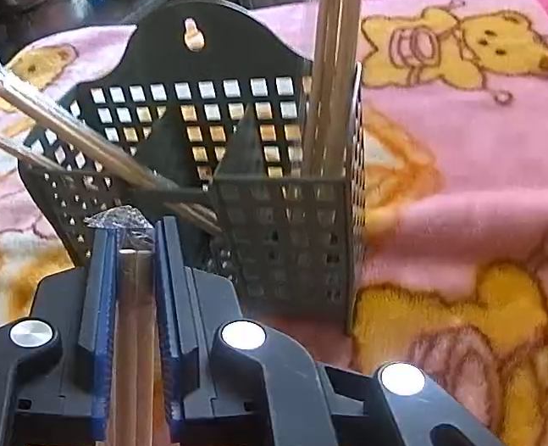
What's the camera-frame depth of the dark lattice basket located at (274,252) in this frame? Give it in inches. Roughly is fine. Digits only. 10
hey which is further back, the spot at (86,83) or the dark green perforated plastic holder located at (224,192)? spot at (86,83)
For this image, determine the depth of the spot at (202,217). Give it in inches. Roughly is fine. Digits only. 10
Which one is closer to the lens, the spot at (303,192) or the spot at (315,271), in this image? spot at (303,192)
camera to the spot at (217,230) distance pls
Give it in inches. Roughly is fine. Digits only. 10
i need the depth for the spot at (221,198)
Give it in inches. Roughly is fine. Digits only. 9
